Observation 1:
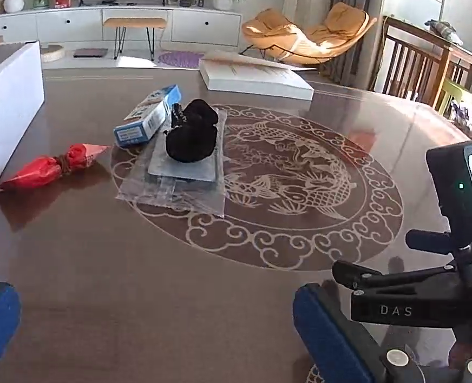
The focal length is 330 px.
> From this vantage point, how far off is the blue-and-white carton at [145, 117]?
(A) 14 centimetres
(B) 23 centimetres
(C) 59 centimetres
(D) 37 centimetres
(D) 37 centimetres
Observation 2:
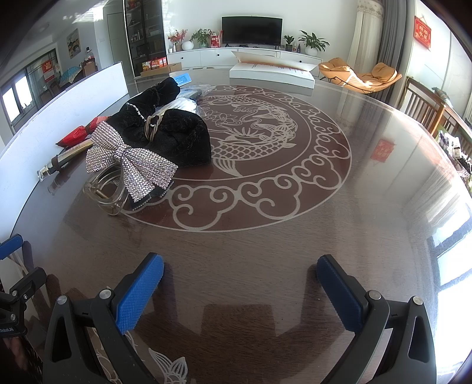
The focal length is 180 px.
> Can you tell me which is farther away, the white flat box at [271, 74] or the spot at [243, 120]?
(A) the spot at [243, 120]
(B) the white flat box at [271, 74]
(B) the white flat box at [271, 74]
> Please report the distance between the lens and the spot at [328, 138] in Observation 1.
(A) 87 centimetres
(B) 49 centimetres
(B) 49 centimetres
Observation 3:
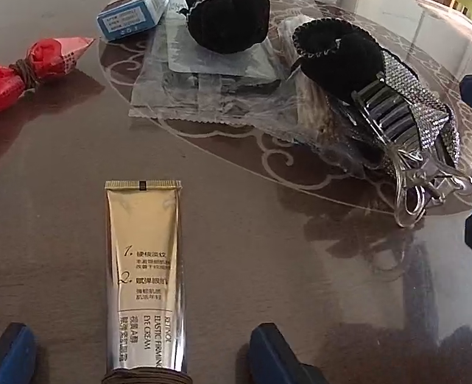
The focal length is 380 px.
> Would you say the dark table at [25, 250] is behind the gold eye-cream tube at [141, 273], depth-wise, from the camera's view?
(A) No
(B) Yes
(B) Yes
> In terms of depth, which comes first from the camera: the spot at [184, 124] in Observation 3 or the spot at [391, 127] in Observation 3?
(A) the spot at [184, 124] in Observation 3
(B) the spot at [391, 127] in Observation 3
(B) the spot at [391, 127] in Observation 3
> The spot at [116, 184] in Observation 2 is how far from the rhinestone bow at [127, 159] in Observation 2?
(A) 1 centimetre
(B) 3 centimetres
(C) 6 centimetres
(C) 6 centimetres
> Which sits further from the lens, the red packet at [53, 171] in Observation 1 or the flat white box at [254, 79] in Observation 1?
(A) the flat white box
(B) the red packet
(A) the flat white box
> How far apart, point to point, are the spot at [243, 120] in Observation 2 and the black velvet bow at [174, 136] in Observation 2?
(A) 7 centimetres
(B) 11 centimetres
(B) 11 centimetres
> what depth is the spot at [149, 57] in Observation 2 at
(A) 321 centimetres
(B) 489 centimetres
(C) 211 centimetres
(C) 211 centimetres
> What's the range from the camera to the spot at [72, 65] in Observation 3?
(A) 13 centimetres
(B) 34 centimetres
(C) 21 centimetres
(C) 21 centimetres
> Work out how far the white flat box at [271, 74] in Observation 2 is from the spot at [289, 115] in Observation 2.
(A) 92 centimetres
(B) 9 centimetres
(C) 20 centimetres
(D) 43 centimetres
(C) 20 centimetres
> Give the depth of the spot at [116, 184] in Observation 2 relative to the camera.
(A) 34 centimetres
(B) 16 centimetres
(B) 16 centimetres
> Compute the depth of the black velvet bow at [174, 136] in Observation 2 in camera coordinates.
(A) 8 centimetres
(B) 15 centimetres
(B) 15 centimetres
